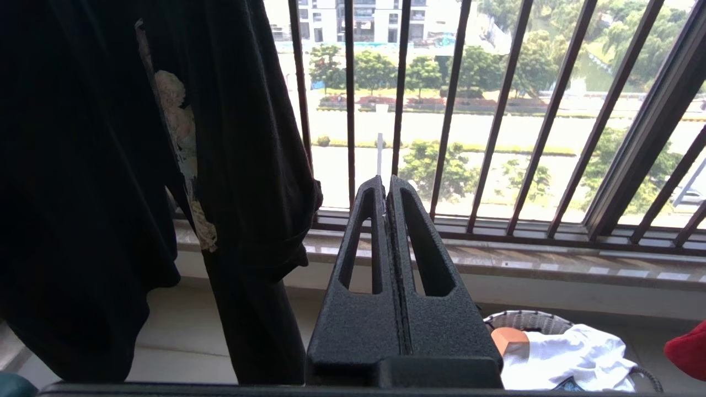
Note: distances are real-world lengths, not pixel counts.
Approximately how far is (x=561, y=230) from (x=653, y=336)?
507 mm

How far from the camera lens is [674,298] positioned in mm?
1164

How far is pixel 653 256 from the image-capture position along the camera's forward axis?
3.770ft

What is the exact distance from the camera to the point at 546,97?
94.8 centimetres

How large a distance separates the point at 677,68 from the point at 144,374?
177.2 cm

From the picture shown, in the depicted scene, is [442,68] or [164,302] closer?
[442,68]

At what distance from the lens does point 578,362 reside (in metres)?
0.81

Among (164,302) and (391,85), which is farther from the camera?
(164,302)

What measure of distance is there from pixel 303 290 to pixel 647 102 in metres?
1.24

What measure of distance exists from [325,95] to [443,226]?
0.58 meters

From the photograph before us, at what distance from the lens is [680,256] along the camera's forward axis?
3.767ft

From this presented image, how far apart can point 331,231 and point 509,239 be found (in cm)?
60.8

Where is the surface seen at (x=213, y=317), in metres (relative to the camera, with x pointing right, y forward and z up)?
(-0.529, 1.357, -0.425)

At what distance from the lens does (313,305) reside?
137.9cm

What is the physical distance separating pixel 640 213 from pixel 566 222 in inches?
8.41

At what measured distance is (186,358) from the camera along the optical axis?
1251mm

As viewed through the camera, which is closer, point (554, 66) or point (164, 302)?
point (554, 66)

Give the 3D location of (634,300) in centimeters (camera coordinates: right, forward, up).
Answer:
(94.3, 119.4, -31.9)

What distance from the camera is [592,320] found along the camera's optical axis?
49.73 inches

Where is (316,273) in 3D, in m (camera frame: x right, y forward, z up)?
(-0.135, 1.330, -0.254)

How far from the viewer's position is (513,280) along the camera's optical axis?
1.21m
